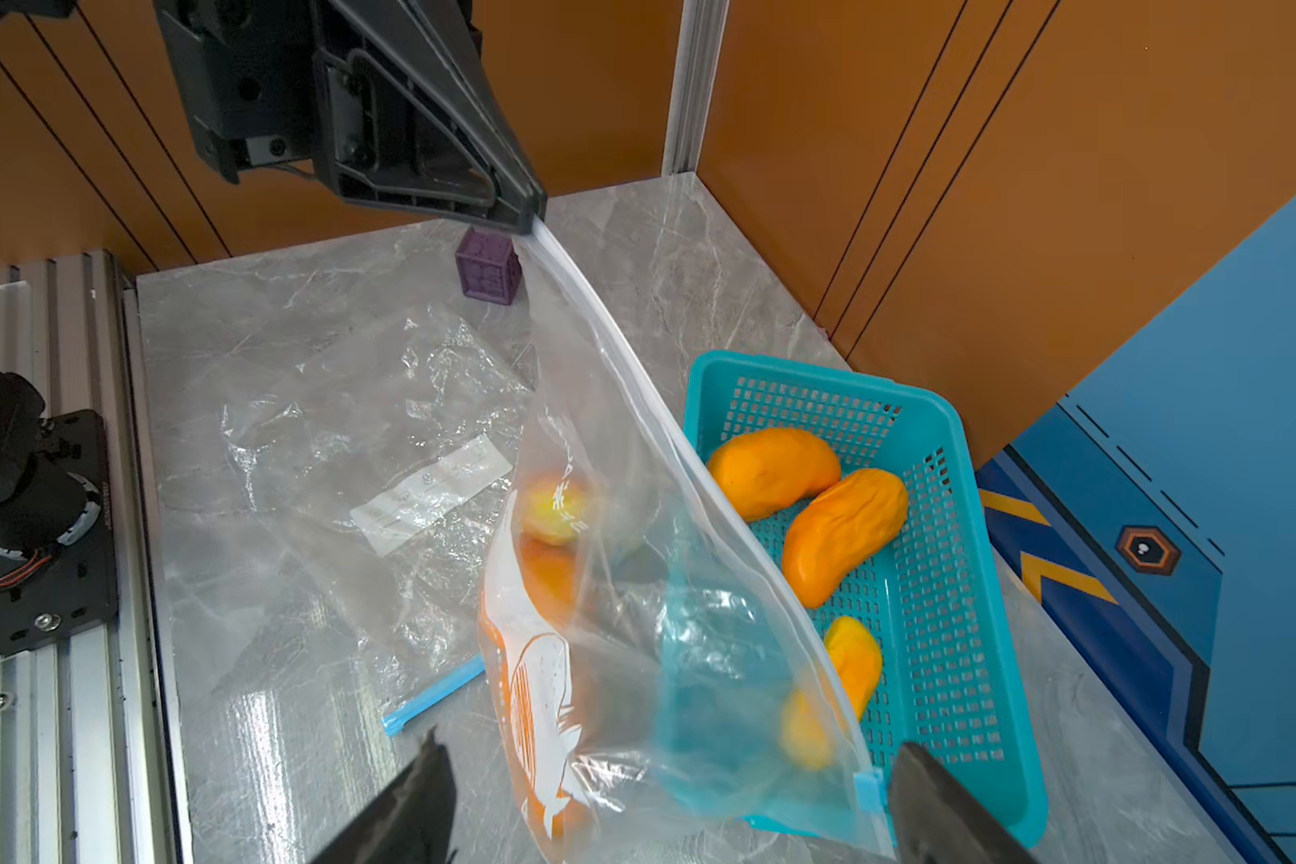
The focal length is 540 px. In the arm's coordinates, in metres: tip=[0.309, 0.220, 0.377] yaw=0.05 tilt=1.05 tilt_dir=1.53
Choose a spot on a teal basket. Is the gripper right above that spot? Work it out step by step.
Teal basket: at (925, 599)
Going straight down, the gripper lands at: (592, 825)
Gap right in the image ≈ 0.279 m
Gap up in the image ≈ 0.163 m
Image right, in the arm's axes = (cos(yaw), sin(yaw)) = (cos(0.05), sin(0.05)) = (0.999, 0.050)
Image up, in the arm's axes = (-sin(yaw), cos(yaw)) = (-0.050, 0.999)
Move = gap right · image right + gap up · image up = 0.279 · (0.999, 0.050) + 0.163 · (-0.050, 0.999) = (0.271, 0.177) m
Goal = tip + move = (0.309, 0.220) + (0.271, 0.177) = (0.580, 0.397) m
Length of the move = √(0.271² + 0.177²) = 0.324 m
Lined up (within 0.02 m)? 0.324 ≥ 0.02, so no
